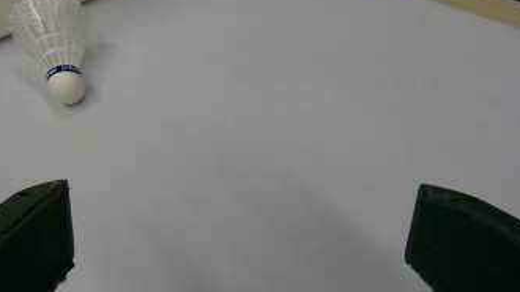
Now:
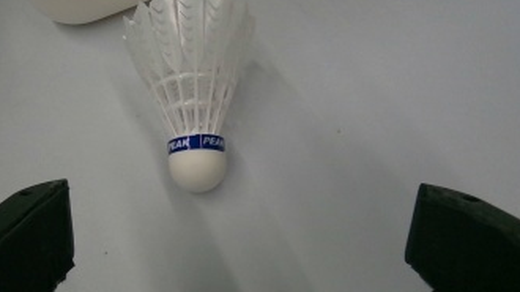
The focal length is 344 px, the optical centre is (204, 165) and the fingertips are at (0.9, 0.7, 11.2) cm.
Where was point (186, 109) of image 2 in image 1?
[52, 54]
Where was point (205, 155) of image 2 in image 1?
[66, 74]
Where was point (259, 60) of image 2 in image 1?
[103, 42]
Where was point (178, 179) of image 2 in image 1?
[54, 93]
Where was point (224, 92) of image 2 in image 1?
[74, 44]
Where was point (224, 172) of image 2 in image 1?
[82, 87]
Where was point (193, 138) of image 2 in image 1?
[58, 67]
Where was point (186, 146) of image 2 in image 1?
[54, 72]
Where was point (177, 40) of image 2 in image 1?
[38, 17]
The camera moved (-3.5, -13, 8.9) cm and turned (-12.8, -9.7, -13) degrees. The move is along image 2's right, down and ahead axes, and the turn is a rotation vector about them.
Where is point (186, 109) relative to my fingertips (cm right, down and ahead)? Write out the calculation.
Match in image 1: (52, 54)
Lens distortion: small
With the camera's turn undone = (52, 54) rotated by (12.8, 9.7, 13) degrees = (143, -58)
Shift in y = -58 - 109 = -167 px
Pixels from centre = -58 - 165 = -223 px
Depth = (focal length · move down - pixels from centre · move ahead) / shift = (344 · (-13) - (-223) · 8.9) / (-167) = (-4472 - (-1984.7)) / (-167) = -2487.3 / (-167) = 14.9 cm
Right of the camera = (x - centre x) · depth / focal length = (186 - 204) · 14.9 / 344 = -0.8 cm
Down from the camera = (y - centre y) · depth / focal length = (109 - 165) · 14.9 / 344 = -2.4 cm
From the fingertips = (right, down, depth) - fingertips = (-0.8, -2.4, 14.9) - (0.9, 0.7, 11.2) = (-1.7, -3.1, 3.7) cm
Would closing now pinch that exact spot? no
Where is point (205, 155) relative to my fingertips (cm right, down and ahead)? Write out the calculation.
Match in image 1: (66, 74)
Lens distortion: small
With the camera's turn undone = (66, 74) rotated by (12.8, 9.7, 13) degrees = (153, -32)
Shift in y = -32 - 155 = -187 px
Pixels from centre = -32 - 165 = -197 px
Depth = (focal length · move down - pixels from centre · move ahead) / shift = (344 · (-13) - (-197) · 8.9) / (-187) = (-4472 - (-1753.3)) / (-187) = -2718.7 / (-187) = 14.5 cm
Right of the camera = (x - centre x) · depth / focal length = (205 - 204) · 14.5 / 344 = 0.0 cm
Down from the camera = (y - centre y) · depth / focal length = (155 - 165) · 14.5 / 344 = -0.4 cm
From the fingertips = (right, down, depth) - fingertips = (0.0, -0.4, 14.5) - (0.9, 0.7, 11.2) = (-0.9, -1.1, 3.3) cm
Would closing now pinch that exact spot? no
